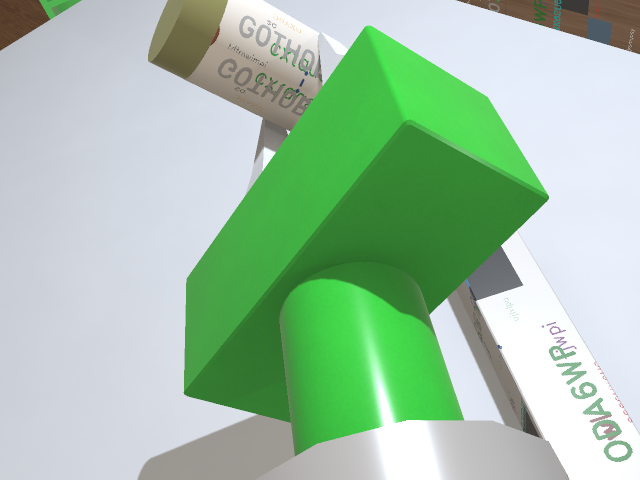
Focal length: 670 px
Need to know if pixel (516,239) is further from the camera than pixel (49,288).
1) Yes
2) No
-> 2) No
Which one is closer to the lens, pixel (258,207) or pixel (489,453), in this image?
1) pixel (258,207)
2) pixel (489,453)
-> 2) pixel (489,453)
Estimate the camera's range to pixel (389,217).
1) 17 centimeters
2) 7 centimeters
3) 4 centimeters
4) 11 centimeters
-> 1) 17 centimeters
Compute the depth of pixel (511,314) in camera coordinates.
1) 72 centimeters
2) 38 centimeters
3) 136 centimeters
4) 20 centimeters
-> 2) 38 centimeters
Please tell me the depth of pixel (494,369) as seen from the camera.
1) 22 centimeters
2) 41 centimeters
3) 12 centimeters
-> 2) 41 centimeters
